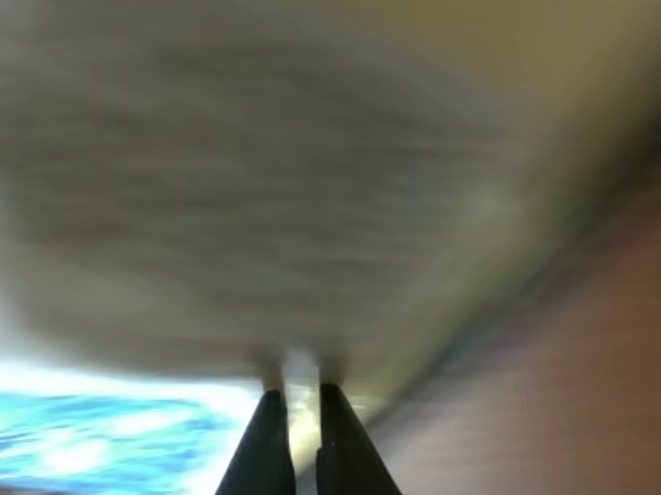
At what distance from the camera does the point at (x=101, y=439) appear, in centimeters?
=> 13.0cm.
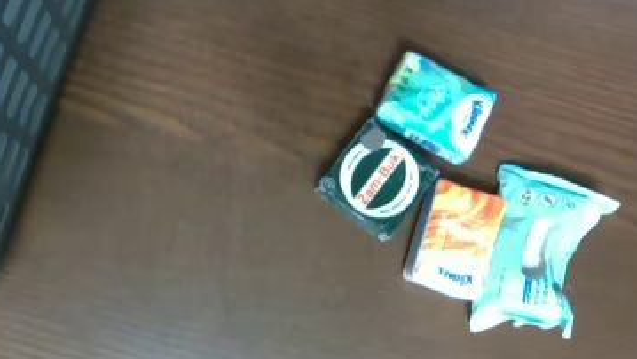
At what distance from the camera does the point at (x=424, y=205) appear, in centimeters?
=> 40.9cm.
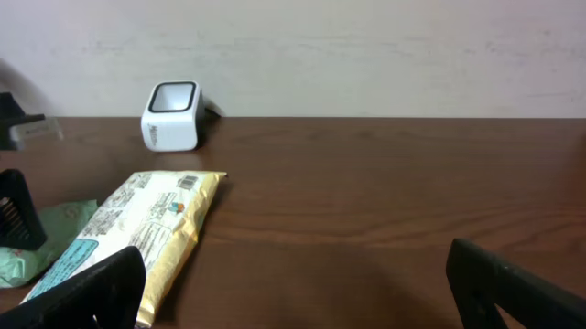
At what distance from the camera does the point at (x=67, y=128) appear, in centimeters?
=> 58.8cm.
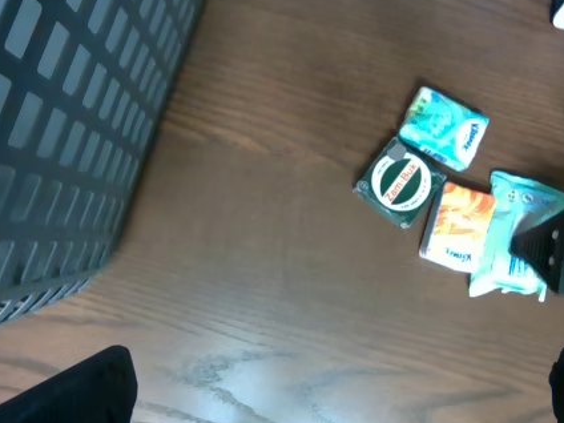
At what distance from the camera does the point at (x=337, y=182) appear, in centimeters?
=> 42.0cm.
